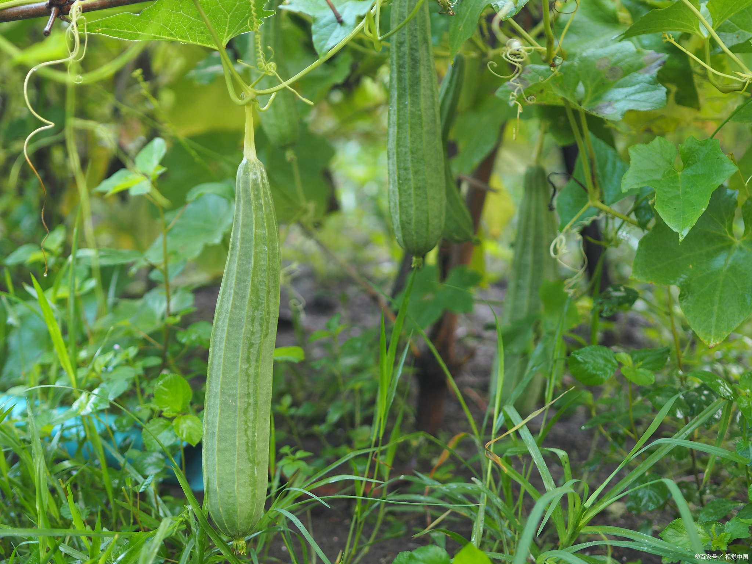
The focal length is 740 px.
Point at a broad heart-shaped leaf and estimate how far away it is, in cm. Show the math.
Position in the image: (596, 82)
Opposite edges: (499, 88), (655, 77)
Size in the image = √((655 - 499)² + (88 - 77)²) = 156 px
Physical size ≈ 15.6 cm
Depth = focal length × physical size / size in the image = 740 × 15.6 / 156 = 74.0 cm
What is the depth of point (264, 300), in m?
0.621
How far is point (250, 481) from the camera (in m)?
0.613
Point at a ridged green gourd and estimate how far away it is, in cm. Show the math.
Position in the image: (242, 358)
Opposite edges: (236, 544), (251, 111)
Size in the image = √((251 - 236)² + (544 - 111)²) = 433 px
Physical size ≈ 36.2 cm
Depth = focal length × physical size / size in the image = 740 × 36.2 / 433 = 61.9 cm
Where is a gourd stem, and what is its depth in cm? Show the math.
Position in the image: (249, 135)
Opposite edges: (249, 104), (249, 160)
Size in the image = 160 - 104 = 56 px
Physical size ≈ 4.8 cm
Depth = focal length × physical size / size in the image = 740 × 4.8 / 56 = 63.4 cm
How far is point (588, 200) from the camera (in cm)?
80.7
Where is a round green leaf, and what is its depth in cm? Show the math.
Position in the image: (592, 365)
Opposite edges: (568, 365), (618, 365)
Size in the image = 618 - 568 = 50 px
Physical size ≈ 4.9 cm
Depth = focal length × physical size / size in the image = 740 × 4.9 / 50 = 72.5 cm
